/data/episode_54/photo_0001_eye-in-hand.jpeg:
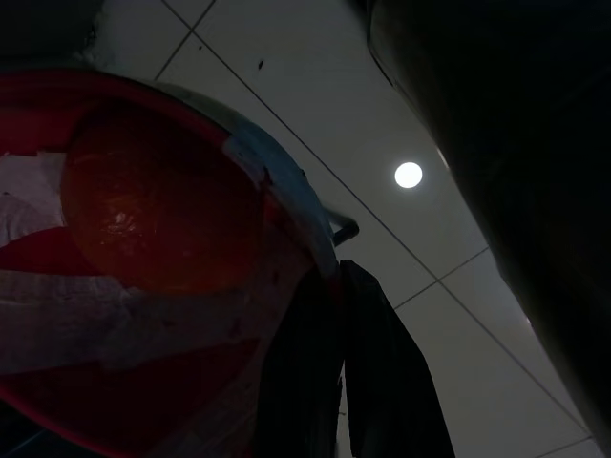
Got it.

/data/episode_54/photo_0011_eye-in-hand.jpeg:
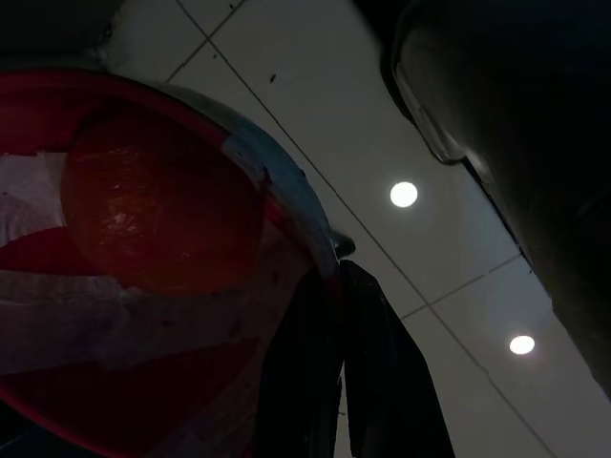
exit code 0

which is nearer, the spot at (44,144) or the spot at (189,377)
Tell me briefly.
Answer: That would be the spot at (44,144).
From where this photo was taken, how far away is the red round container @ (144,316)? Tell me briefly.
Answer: 16.7 centimetres.
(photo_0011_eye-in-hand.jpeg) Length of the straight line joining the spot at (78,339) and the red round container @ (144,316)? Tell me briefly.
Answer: Roughly 2.6 centimetres.
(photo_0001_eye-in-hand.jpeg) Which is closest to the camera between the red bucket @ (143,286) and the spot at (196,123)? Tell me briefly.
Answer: the spot at (196,123)
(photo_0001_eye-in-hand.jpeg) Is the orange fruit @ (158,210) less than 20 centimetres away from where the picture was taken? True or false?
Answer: true
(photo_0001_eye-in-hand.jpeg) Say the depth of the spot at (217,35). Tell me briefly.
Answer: Roughly 65.2 centimetres from the viewpoint.
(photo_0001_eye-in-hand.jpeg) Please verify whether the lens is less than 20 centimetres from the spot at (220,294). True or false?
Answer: true
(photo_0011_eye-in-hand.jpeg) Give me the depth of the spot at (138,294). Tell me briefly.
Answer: About 16.8 centimetres from the camera.
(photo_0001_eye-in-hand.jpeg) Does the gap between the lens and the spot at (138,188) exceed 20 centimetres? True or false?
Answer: false
